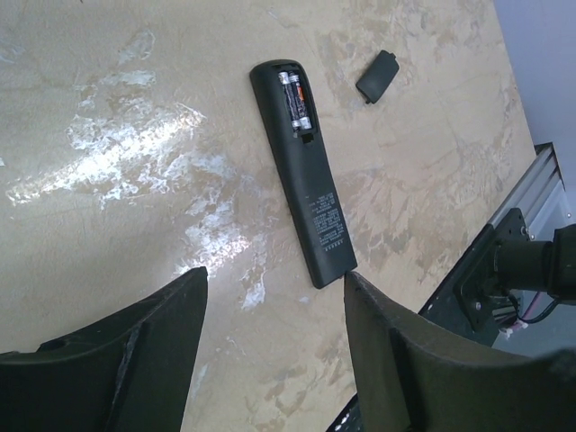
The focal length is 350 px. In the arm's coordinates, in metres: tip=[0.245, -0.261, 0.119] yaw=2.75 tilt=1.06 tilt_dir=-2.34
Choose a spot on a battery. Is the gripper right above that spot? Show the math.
Battery: pixel (294, 80)
Where the gripper would land: (191, 268)
Gap right in the picture ~ 0.068 m
Gap up in the picture ~ 0.144 m
Picture right, in the arm's axes = (cos(yaw), sin(yaw)) = (cos(2.75), sin(2.75)) = (-0.924, 0.382)
Picture up, in the arm's axes = (-sin(yaw), cos(yaw)) = (-0.382, -0.924)
Move = gap right * picture right + gap up * picture up = 0.068 * (-0.924, 0.382) + 0.144 * (-0.382, -0.924) = (-0.118, -0.107) m
New position = tip + move = (0.245, -0.261) + (-0.118, -0.107) = (0.127, -0.368) m
Length of the move = sqrt((-0.118)**2 + (-0.107)**2) = 0.159 m
Lined up (within 0.02 m)? 0.159 >= 0.02, so no
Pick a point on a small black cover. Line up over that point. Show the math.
Small black cover: pixel (379, 76)
Where the gripper would land: (191, 268)
Gap right in the picture ~ 0.177 m
Gap up in the picture ~ 0.185 m
Picture right, in the arm's axes = (cos(yaw), sin(yaw)) = (cos(2.75), sin(2.75)) = (-0.924, 0.382)
Picture up, in the arm's axes = (-sin(yaw), cos(yaw)) = (-0.382, -0.924)
Move = gap right * picture right + gap up * picture up = 0.177 * (-0.924, 0.382) + 0.185 * (-0.382, -0.924) = (-0.234, -0.103) m
New position = tip + move = (0.245, -0.261) + (-0.234, -0.103) = (0.011, -0.364) m
Length of the move = sqrt((-0.234)**2 + (-0.103)**2) = 0.256 m
Lined up to begin with (within 0.02 m)? 0.256 >= 0.02, so no
